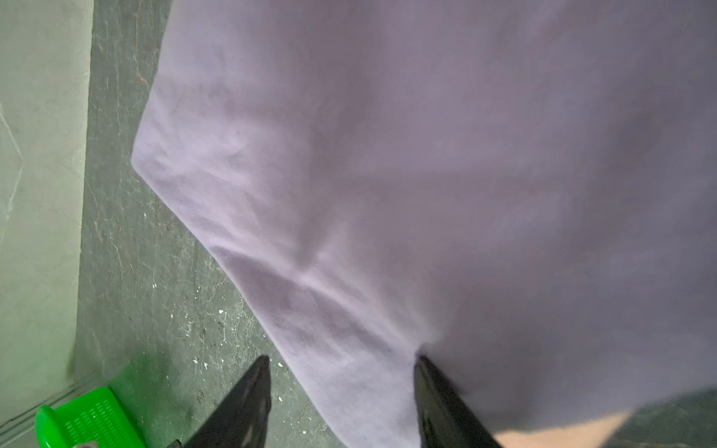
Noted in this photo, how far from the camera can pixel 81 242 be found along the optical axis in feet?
1.566

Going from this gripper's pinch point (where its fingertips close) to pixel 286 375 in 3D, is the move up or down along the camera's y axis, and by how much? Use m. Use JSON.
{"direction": "down", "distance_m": 0.121}

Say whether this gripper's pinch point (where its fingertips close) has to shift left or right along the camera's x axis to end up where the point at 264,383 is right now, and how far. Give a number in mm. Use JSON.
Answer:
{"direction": "left", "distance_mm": 27}

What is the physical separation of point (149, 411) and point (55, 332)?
320 mm

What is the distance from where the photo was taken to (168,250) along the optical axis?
1.175ft

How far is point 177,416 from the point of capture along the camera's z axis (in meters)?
0.462

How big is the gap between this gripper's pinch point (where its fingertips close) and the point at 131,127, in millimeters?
407

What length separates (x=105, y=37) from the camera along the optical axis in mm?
317

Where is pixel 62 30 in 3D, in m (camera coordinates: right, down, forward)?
(-0.369, -0.242, 0.331)

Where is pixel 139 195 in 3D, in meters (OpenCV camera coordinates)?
(-0.290, -0.039, 0.360)

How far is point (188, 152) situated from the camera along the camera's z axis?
125 mm

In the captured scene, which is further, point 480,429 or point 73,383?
point 73,383

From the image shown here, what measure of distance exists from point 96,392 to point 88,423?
0.061m

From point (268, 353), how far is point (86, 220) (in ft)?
1.383

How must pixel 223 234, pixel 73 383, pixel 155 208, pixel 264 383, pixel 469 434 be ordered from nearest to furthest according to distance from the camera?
pixel 469 434, pixel 264 383, pixel 223 234, pixel 155 208, pixel 73 383

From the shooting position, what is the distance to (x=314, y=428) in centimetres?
30.4

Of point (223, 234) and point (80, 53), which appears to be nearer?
point (223, 234)

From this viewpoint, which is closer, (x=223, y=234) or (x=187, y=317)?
(x=223, y=234)

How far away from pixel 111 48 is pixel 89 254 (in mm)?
360

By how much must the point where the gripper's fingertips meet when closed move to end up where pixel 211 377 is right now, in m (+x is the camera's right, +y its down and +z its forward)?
(-0.198, 0.167, 0.287)

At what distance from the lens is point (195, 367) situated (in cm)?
39.5

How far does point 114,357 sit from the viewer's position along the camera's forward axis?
1.756 ft

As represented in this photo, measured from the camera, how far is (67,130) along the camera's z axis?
0.394 m

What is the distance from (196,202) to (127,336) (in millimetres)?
527

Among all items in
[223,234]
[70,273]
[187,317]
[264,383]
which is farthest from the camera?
[70,273]

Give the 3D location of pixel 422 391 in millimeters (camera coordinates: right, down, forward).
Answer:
(26, 52, 83)

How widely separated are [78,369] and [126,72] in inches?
30.74
